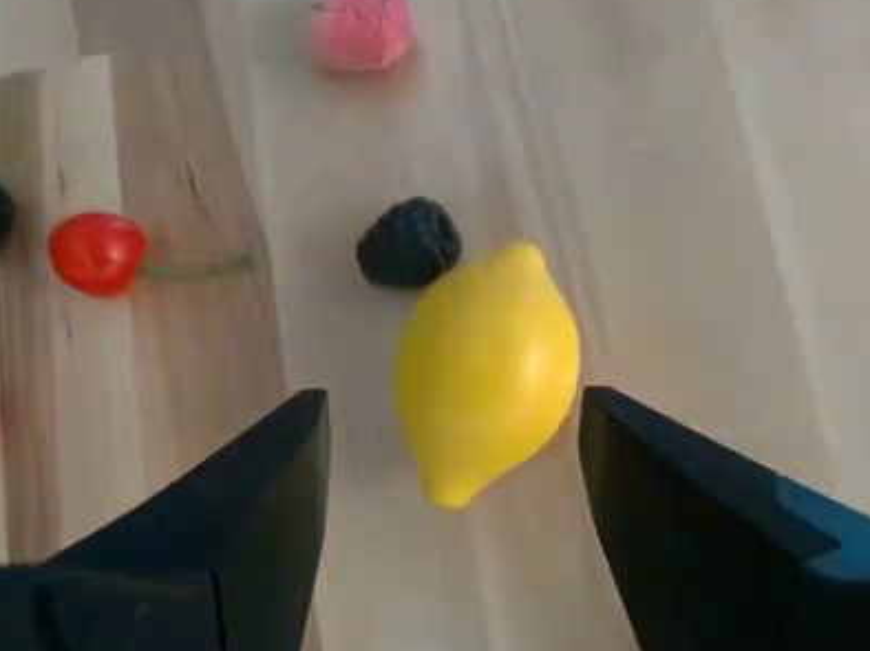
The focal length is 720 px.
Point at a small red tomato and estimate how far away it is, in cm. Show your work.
Position in the image: (96, 239)
Edge pixels: (49, 254), (144, 254)
Size in pixels = 144 - 49 = 95 px
Physical size ≈ 2.4 cm
Depth = focal length · physical size / size in pixels = 720 · 2.4 / 95 = 18.2 cm
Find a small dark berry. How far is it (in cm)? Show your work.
Position in the image: (409, 246)
Edge pixels: (366, 275), (450, 218)
Size in pixels = √((450 - 366)² + (275 - 218)²) = 102 px
Physical size ≈ 2.7 cm
Depth = focal length · physical size / size in pixels = 720 · 2.7 / 102 = 19.1 cm
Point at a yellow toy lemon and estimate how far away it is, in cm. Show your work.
Position in the image: (486, 360)
Edge pixels: (437, 280), (526, 458)
Size in pixels = √((526 - 437)² + (458 - 280)²) = 199 px
Physical size ≈ 4.4 cm
Depth = focal length · physical size / size in pixels = 720 · 4.4 / 199 = 15.9 cm
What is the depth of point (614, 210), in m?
0.19
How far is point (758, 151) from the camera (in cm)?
18.9
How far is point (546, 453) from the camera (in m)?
0.18
